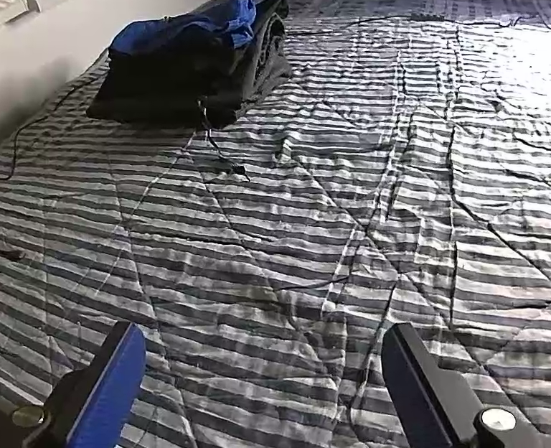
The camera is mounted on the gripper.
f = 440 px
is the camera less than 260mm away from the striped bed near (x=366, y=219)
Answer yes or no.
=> no
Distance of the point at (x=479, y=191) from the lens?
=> 411mm
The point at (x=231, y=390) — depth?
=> 304mm
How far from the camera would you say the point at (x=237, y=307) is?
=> 361mm
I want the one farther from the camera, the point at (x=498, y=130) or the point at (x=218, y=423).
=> the point at (x=498, y=130)
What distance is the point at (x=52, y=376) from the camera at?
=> 329mm
